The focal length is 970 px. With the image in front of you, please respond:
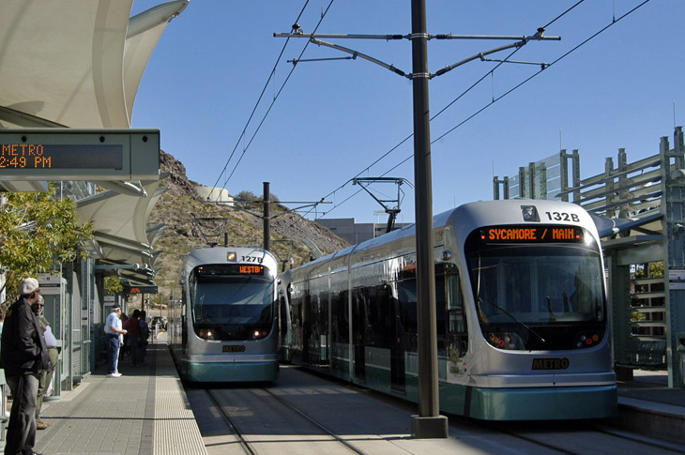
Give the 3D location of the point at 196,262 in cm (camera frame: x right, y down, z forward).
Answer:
(-334, 79, 2210)

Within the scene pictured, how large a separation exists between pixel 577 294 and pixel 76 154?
26.0ft

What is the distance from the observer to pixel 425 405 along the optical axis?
1249 centimetres

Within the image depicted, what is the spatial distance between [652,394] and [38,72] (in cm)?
1130

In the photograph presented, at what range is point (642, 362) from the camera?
17918 millimetres

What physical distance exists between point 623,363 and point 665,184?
12.0 ft

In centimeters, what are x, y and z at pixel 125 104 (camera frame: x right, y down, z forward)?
(-219, -124, 968)

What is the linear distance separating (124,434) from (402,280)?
19.3ft

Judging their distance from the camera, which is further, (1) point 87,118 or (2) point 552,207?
(2) point 552,207

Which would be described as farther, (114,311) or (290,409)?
(114,311)

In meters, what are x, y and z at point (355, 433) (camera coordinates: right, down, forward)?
(0.18, 2.89, 13.59)

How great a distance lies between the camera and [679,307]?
16.8 metres

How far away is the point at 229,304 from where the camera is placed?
2179 centimetres

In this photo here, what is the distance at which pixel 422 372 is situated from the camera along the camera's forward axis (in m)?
12.4

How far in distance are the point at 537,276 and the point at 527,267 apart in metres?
0.17

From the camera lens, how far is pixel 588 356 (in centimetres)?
1330

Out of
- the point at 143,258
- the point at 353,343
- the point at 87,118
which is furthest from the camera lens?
the point at 143,258

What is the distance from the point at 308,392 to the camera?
20995mm

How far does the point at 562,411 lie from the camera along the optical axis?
1306 centimetres

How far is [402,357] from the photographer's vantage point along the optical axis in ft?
54.1

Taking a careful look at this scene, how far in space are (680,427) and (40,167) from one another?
8.59m

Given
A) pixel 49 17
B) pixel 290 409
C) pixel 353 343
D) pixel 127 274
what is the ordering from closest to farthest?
pixel 49 17 → pixel 290 409 → pixel 353 343 → pixel 127 274

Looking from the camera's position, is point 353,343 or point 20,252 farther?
point 353,343
